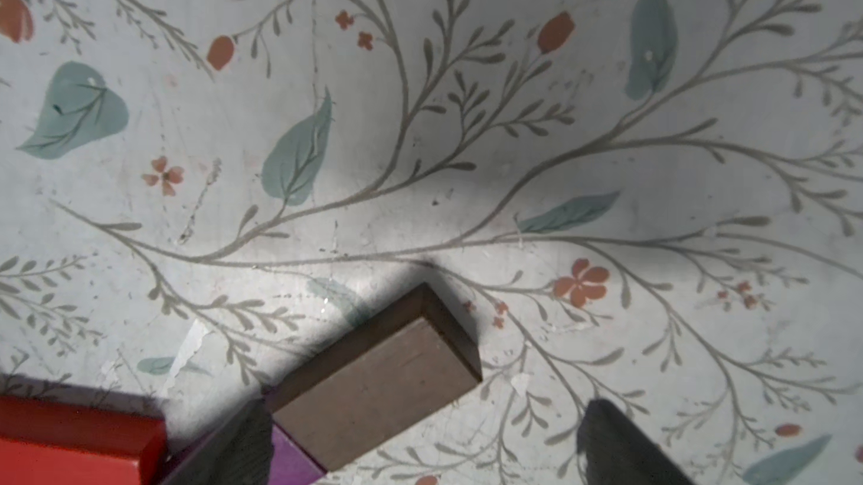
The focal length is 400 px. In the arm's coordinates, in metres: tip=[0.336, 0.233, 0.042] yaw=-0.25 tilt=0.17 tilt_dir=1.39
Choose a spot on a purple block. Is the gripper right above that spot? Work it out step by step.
Purple block: at (294, 471)
Spot straight below the gripper: (437, 363)
Offset right in the picture ~ -0.045 m
Offset up in the picture ~ -0.041 m
Picture right, in the arm's axes = (cos(yaw), sin(yaw)) = (cos(-0.25), sin(-0.25)) = (0.969, -0.247)
Picture up, in the arm's axes = (-sin(yaw), cos(yaw)) = (0.247, 0.969)
Move = offset right * picture right + offset up * picture up = -0.045 * (0.969, -0.247) + (-0.041) * (0.247, 0.969) = (-0.054, -0.029) m
Goal = tip + move = (0.336, 0.233) + (-0.054, -0.029) = (0.282, 0.204) m
Length of the move = sqrt((-0.054)**2 + (-0.029)**2) = 0.061 m
Lined up (within 0.02 m)? 0.061 >= 0.02, so no
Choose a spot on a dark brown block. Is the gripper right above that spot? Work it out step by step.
Dark brown block: at (405, 362)
Spot straight below the gripper: (437, 363)
Offset right in the picture ~ -0.009 m
Offset up in the picture ~ 0.000 m
Picture right, in the arm's axes = (cos(yaw), sin(yaw)) = (cos(-0.25), sin(-0.25)) = (0.969, -0.247)
Picture up, in the arm's axes = (-sin(yaw), cos(yaw)) = (0.247, 0.969)
Move = offset right * picture right + offset up * picture up = -0.009 * (0.969, -0.247) + 0.000 * (0.247, 0.969) = (-0.009, 0.002) m
Goal = tip + move = (0.336, 0.233) + (-0.009, 0.002) = (0.327, 0.235) m
Length of the move = sqrt((-0.009)**2 + 0.002**2) = 0.009 m
Lined up (within 0.02 m)? 0.009 < 0.02, so yes
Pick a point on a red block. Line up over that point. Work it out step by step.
Red block: at (43, 454)
Spot straight below the gripper: (437, 363)
Offset right in the picture ~ -0.125 m
Offset up in the picture ~ -0.036 m
Picture right, in the arm's axes = (cos(yaw), sin(yaw)) = (cos(-0.25), sin(-0.25)) = (0.969, -0.247)
Picture up, in the arm's axes = (-sin(yaw), cos(yaw)) = (0.247, 0.969)
Move = offset right * picture right + offset up * picture up = -0.125 * (0.969, -0.247) + (-0.036) * (0.247, 0.969) = (-0.130, -0.004) m
Goal = tip + move = (0.336, 0.233) + (-0.130, -0.004) = (0.206, 0.229) m
Length of the move = sqrt((-0.130)**2 + (-0.004)**2) = 0.130 m
Lined up before moving (within 0.02 m)? 0.130 >= 0.02, so no
